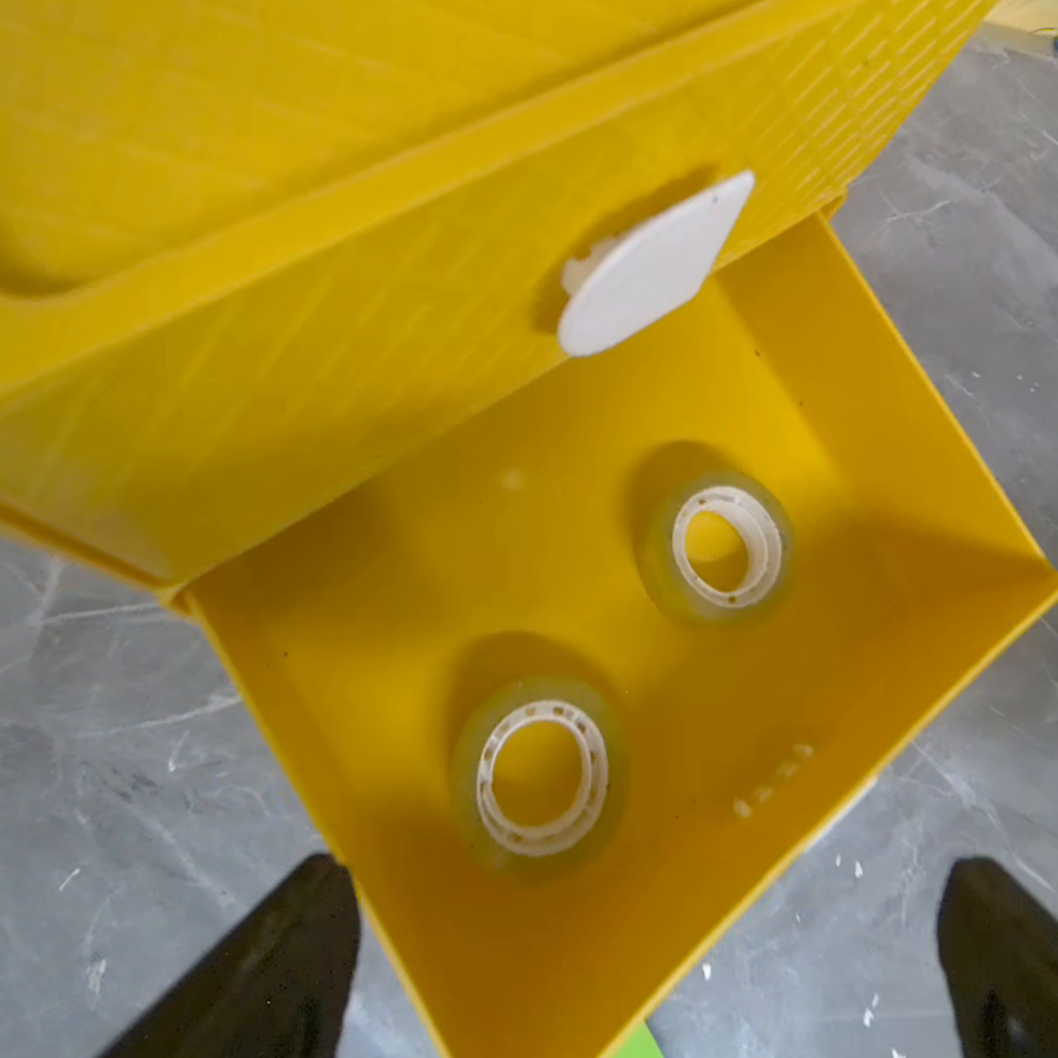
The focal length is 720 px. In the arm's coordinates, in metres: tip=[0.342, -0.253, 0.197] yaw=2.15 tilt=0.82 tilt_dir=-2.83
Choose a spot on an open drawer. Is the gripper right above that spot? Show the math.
Open drawer: pixel (544, 779)
Where the gripper would land: (529, 818)
Error right in the picture: about 0.004 m
Error up in the picture: about 0.009 m
Picture right, in the arm's axes = (cos(yaw), sin(yaw)) = (cos(2.15), sin(2.15)) = (-0.547, 0.837)
Picture up, in the arm's axes = (-sin(yaw), cos(yaw)) = (-0.837, -0.547)
Move = error right * picture right + error up * picture up = 0.004 * (-0.547, 0.837) + 0.009 * (-0.837, -0.547) = (-0.010, -0.002) m
New position = tip + move = (0.342, -0.253) + (-0.010, -0.002) = (0.332, -0.255) m
Length of the move = sqrt((-0.010)^2 + (-0.002)^2) = 0.010 m
Lined up (within 0.02 m)? 0.010 < 0.02, so yes
